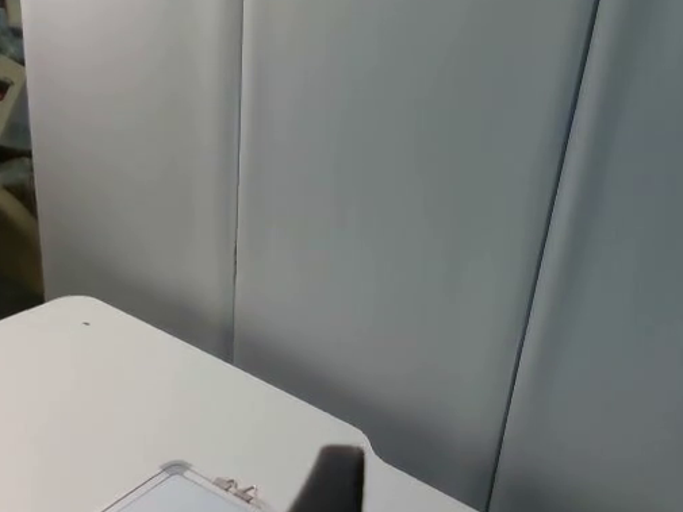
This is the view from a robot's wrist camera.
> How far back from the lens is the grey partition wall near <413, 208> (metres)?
Approx. 0.839 metres.
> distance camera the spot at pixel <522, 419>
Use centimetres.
Approx. 83.2 centimetres.
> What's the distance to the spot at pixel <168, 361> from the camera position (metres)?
Approx. 1.022 metres.
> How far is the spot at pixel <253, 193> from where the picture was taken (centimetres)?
Approx. 98.1 centimetres.
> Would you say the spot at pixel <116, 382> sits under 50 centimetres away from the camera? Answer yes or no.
No.
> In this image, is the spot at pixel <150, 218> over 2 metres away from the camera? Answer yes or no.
No.
